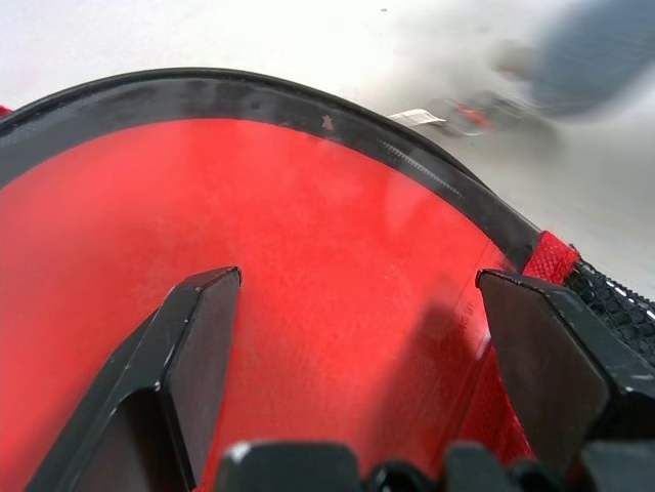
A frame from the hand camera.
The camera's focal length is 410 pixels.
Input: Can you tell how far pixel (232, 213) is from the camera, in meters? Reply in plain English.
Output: Relative to the camera, pixel (232, 213) sits at a depth of 0.124 meters.
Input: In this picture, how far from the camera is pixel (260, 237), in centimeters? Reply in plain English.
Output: Pixel (260, 237) sits 12.1 centimeters from the camera.
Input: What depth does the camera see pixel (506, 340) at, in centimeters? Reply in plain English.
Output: The estimated depth of pixel (506, 340) from the camera is 9.0 centimeters.
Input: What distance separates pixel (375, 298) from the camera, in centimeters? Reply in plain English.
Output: From the lens, pixel (375, 298) is about 11.4 centimeters away.
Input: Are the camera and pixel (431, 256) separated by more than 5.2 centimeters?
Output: Yes
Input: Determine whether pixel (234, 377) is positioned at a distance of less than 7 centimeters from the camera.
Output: No
